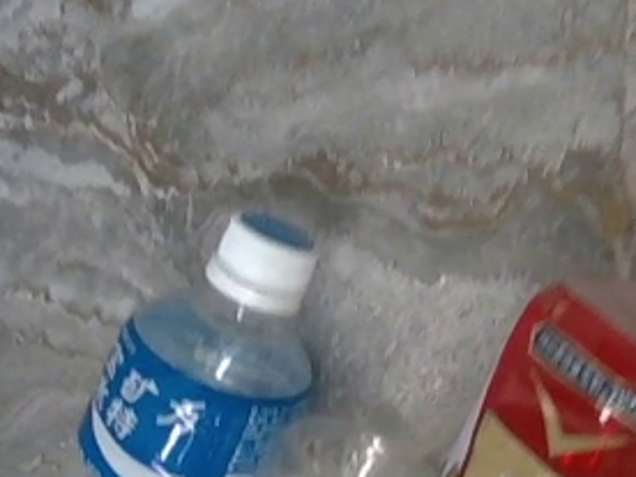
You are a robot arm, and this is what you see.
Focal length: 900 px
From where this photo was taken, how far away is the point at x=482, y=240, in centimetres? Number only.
27.8
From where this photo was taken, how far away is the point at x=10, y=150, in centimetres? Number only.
42.0
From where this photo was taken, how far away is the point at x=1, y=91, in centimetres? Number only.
42.5
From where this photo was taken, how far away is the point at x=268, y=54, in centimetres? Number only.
33.3
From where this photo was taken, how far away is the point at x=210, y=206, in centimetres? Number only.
34.8
